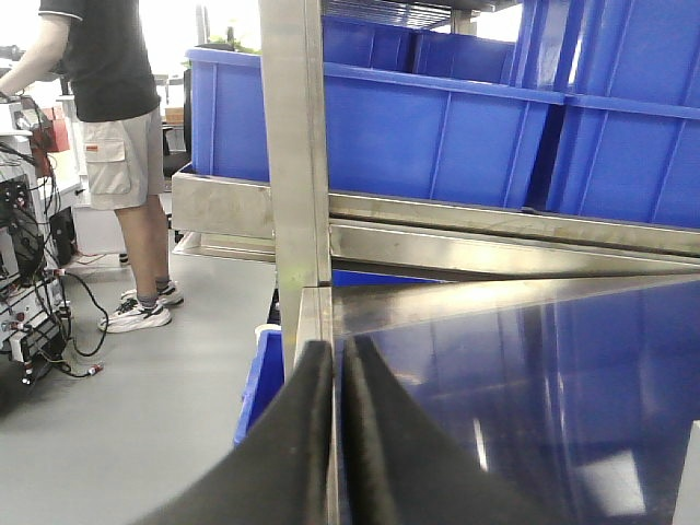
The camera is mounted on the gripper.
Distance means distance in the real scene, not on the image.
The Euclidean distance from point column 374, row 112 to point column 280, row 276 measures twenty-four centimetres.
Of point column 44, row 30 and point column 494, row 175, the camera is closer to point column 494, row 175.
Point column 280, row 276 appears at a camera distance of sixty-four centimetres.
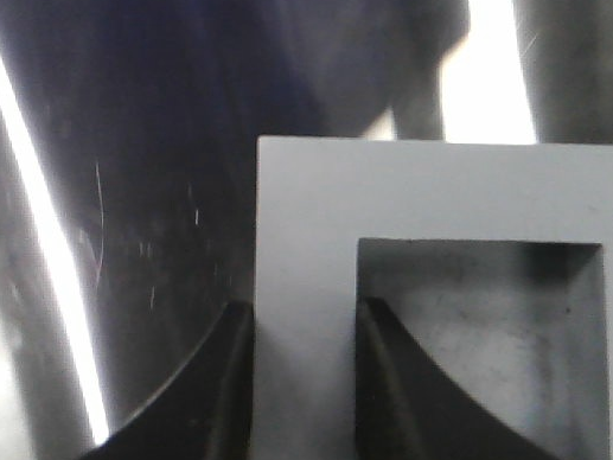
The Euclidean distance from point column 77, row 24 to point column 185, row 347 measures seventeen centimetres.
Of point column 511, row 224 and point column 114, row 435, the camera is closer to point column 114, row 435.
Point column 77, row 24 appears at a camera distance of twenty-nine centimetres.
